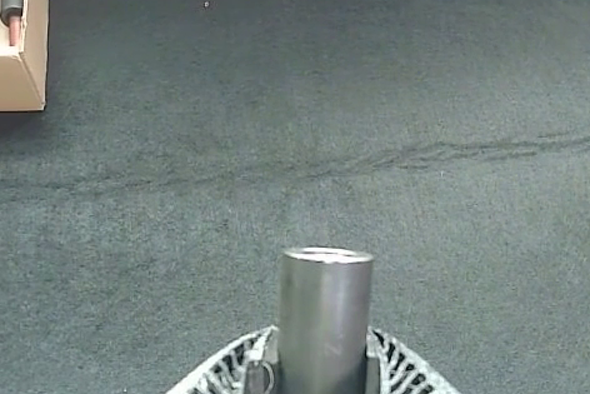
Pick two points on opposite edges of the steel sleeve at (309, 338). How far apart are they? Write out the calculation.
Physical size ≈ 1.8 cm
Opposite edges: (278, 336), (365, 344)
Size in pixels = sqrt((365 - 278)^2 + (344 - 336)^2) = 87 px
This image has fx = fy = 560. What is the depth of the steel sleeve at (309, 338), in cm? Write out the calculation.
Distance from the camera = focal length * physical size / size in pixels = 560 * 1.8 / 87 = 11.6 cm
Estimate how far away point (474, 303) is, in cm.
30.6
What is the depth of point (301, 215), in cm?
31.0
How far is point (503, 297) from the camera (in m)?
0.31
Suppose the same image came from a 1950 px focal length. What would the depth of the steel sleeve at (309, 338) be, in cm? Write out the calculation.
Distance from the camera = focal length * physical size / size in pixels = 1950 * 1.8 / 87 = 40.3 cm
